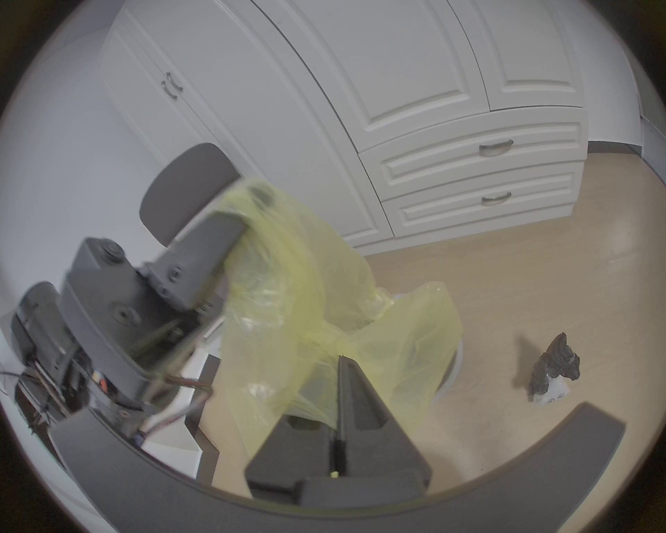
- camera to the spot at (370,209) distance pls
(in mm)
- Roughly 629 millimetres from the viewpoint.
- Is it the spot at (445,214) or the spot at (491,314) that's farther from the camera?
- The spot at (445,214) is further away.
- Report the depth value at the spot at (241,148). (in mm)
- Estimated at 518 millimetres.
- Please report the distance between the lens and the spot at (259,211). (in mm)
- 85 millimetres from the camera.
